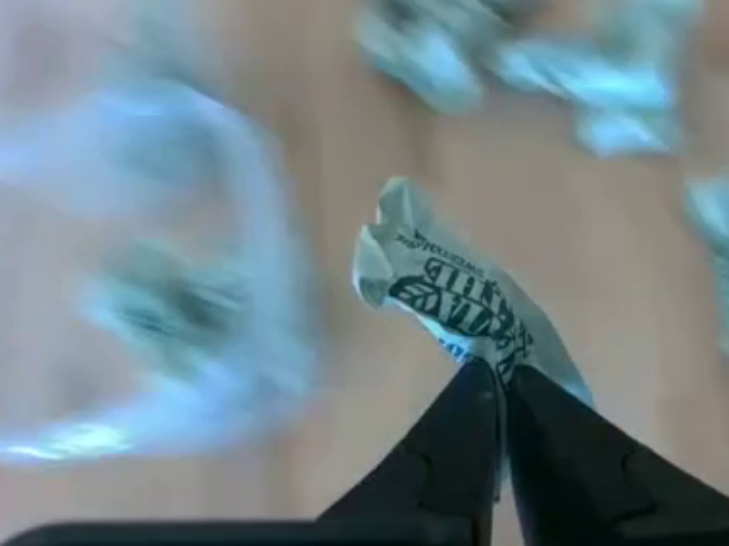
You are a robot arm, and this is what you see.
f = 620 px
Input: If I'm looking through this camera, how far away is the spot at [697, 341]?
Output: The camera sees the spot at [697, 341] at a depth of 0.149 m.
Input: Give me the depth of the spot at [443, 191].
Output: From the viewpoint of this photo, the spot at [443, 191] is 0.192 m away.
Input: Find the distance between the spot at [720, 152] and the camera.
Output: Looking through the camera, the spot at [720, 152] is about 0.167 m away.
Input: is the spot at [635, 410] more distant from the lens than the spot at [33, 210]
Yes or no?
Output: No.
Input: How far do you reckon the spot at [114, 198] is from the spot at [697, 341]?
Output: The actual distance between the spot at [114, 198] and the spot at [697, 341] is close to 0.195 m.
